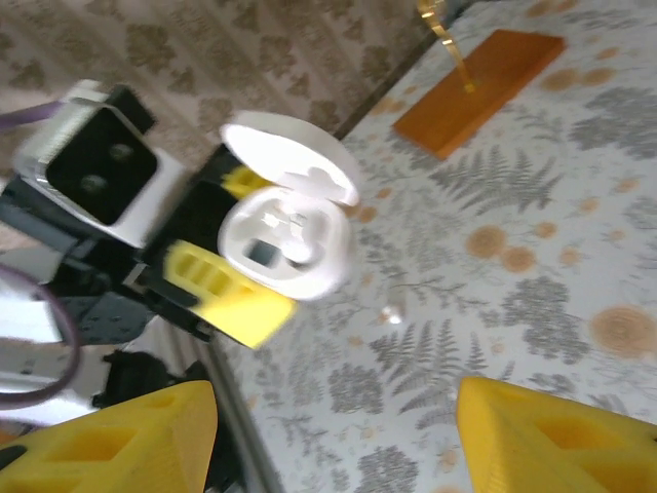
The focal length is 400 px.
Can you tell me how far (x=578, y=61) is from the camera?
0.48 metres

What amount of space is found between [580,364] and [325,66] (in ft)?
2.01

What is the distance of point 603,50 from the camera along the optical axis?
1.545 feet

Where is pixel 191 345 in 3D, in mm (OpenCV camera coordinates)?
(-215, 152, 613)

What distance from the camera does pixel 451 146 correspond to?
1.694 feet

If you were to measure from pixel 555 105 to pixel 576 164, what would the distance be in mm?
102

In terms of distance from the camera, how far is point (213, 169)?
205 mm

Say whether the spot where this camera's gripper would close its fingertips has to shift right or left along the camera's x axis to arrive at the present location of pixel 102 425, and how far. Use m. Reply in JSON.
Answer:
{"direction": "left", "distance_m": 0.042}

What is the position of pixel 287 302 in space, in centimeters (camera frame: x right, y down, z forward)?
(-1.7, 2.2, 15.8)

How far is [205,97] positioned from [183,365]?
420 millimetres

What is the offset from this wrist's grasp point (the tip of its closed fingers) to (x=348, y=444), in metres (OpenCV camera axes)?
(0.015, 0.153, 0.286)

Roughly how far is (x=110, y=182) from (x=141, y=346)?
0.62m

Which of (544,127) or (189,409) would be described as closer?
(189,409)

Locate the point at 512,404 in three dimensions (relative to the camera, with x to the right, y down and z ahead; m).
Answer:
(0.034, 0.030, 0.076)

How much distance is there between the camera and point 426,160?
54.2 centimetres

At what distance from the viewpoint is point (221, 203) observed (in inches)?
8.36

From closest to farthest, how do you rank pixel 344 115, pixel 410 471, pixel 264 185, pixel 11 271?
pixel 264 185 < pixel 11 271 < pixel 410 471 < pixel 344 115

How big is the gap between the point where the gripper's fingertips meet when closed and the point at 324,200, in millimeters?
81

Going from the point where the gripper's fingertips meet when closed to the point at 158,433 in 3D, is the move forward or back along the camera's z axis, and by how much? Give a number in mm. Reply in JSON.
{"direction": "back", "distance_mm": 26}

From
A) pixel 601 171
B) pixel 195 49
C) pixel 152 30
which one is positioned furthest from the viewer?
pixel 195 49

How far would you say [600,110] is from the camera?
42.7cm

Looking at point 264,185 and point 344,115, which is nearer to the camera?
point 264,185

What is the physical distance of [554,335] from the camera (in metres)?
0.33

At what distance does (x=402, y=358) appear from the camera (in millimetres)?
398

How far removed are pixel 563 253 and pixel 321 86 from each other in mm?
518

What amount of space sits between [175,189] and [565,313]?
0.32 metres

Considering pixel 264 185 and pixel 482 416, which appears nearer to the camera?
pixel 482 416
